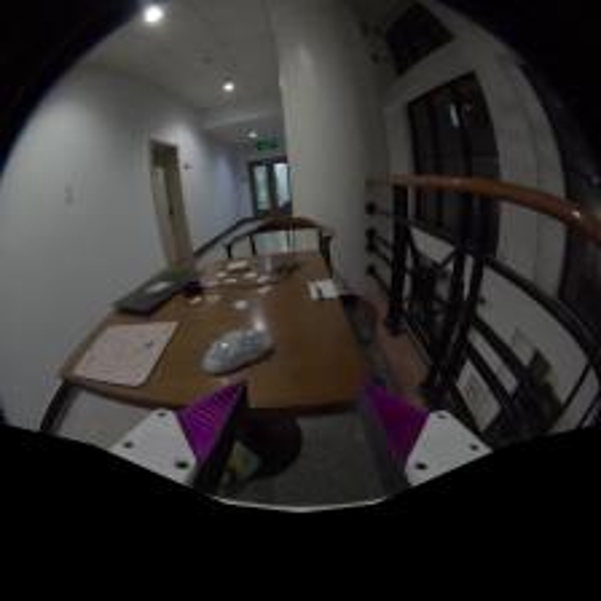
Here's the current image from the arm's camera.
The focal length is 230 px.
How far is the point @ 237,347 from where the picture was taken, in m? Leave out the unit.
0.373

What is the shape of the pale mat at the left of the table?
Rectangular with rounded corners

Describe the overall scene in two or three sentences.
A wooden table stands in an indoor corridor, with a pale mat, a dark flat object, a shiny silvery item and several small white pieces on it. A chair is at the far end, a railing with a wooden handrail runs along the right, and a green sign glows above the doors in the background. Two gripper fingers with purple ridged pads reach in from the bottom.

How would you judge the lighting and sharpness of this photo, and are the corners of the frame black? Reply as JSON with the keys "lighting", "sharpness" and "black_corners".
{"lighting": "dim", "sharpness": "slightly blurry", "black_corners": true}

Which is nearest the camera out of the spot at 409,138 and the wooden table @ 301,355?
wooden table @ 301,355

Which is closer to where the photo was taken from, the spot at 261,116 or the spot at 427,312?
spot at 427,312

How far is the spot at 130,207 beyond the pale mouse mat @ 124,352 as seen from the camera, in m? Leave out the unit.
1.604

